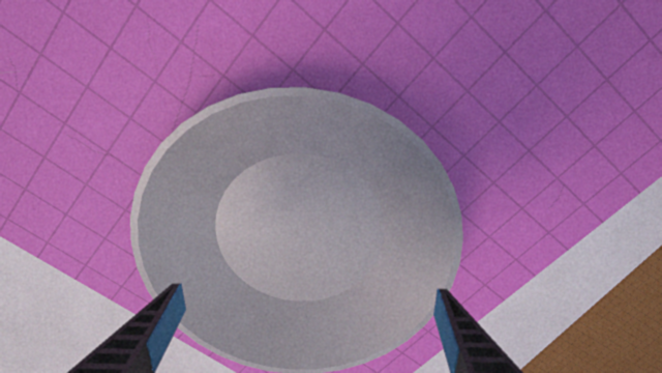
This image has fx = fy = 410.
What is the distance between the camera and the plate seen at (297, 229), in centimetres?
19.4 centimetres

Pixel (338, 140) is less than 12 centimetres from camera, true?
no

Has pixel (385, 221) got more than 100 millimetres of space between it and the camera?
yes

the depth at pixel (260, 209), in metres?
0.190 metres

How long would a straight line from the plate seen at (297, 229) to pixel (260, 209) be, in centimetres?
2.0 centimetres

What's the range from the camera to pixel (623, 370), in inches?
49.0 inches

